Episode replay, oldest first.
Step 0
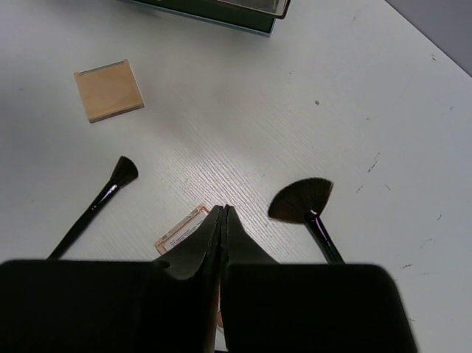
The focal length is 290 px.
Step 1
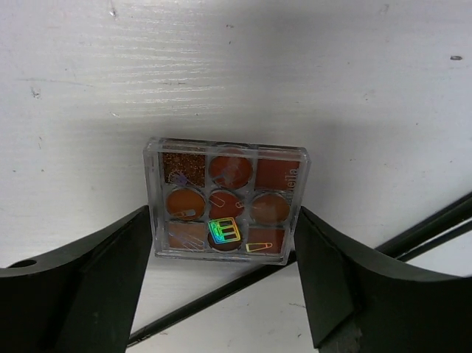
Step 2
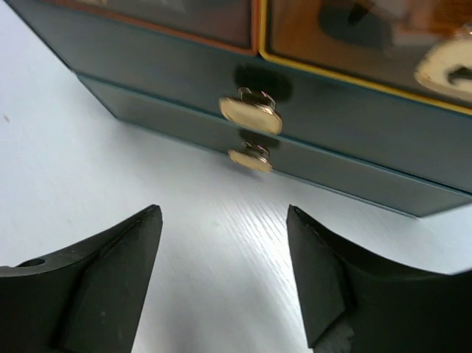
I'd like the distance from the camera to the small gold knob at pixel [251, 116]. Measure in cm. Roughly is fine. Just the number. 17
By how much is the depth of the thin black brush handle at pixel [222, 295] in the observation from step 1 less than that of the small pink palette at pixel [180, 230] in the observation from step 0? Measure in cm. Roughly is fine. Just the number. 14
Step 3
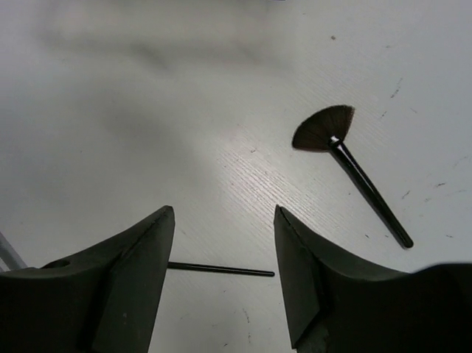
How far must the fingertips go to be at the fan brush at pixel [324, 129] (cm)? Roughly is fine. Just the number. 24
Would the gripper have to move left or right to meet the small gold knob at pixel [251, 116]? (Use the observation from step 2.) right
